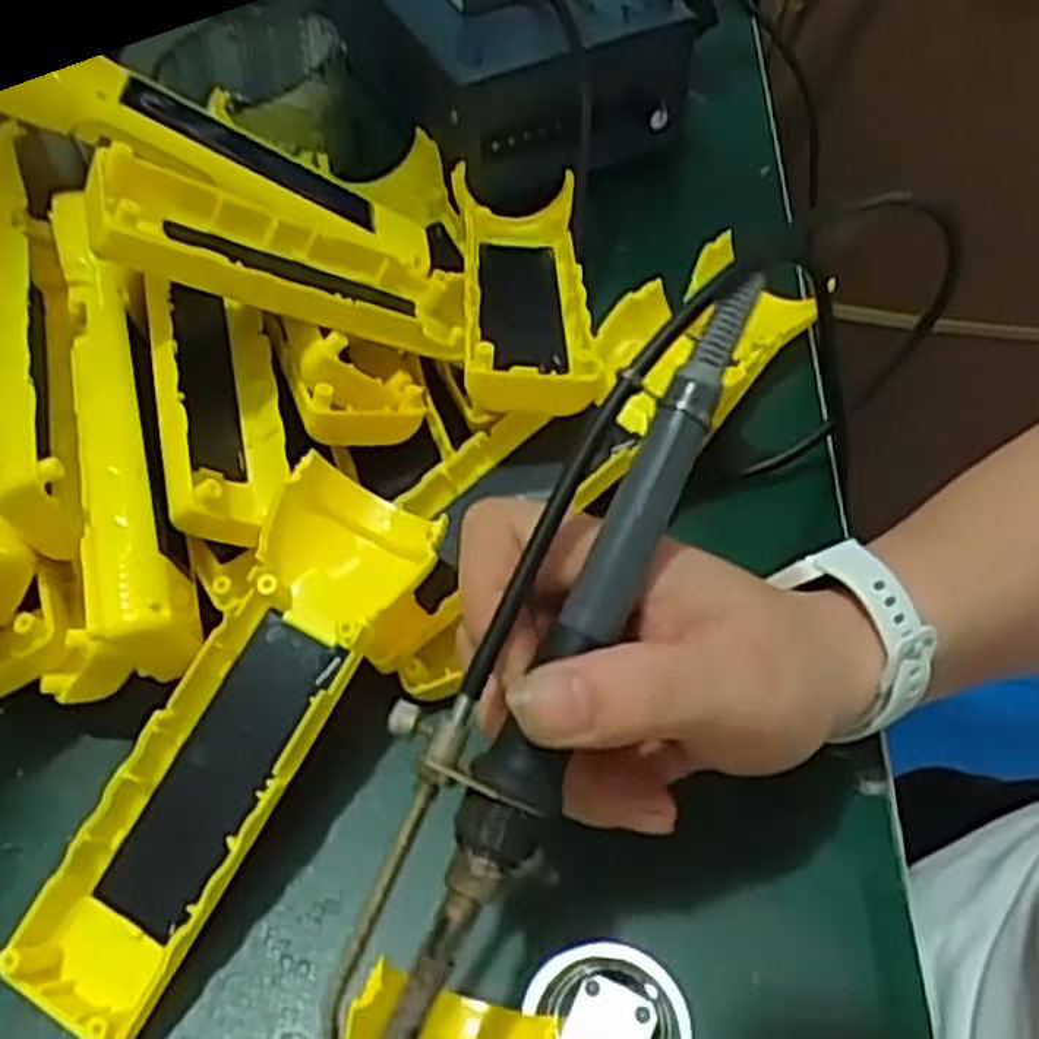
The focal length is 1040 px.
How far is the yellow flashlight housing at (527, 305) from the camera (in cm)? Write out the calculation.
Opposite edges: (463, 162), (479, 411)
True size ≈ 9.3 cm
Apparent size = √((479 − 463)² + (411 − 162)²) = 250 px
Distance from the camera = focal length × true size / apparent size = 1040 × 9.3 / 250 = 38.7 cm
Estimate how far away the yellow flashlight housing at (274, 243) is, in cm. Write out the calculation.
Opposite edges: (86, 191), (461, 298)
True size ≈ 13.0 cm
Apparent size = √((461 − 86)² + (298 − 191)²) = 390 px
Distance from the camera = focal length × true size / apparent size = 1040 × 13.0 / 390 = 34.7 cm
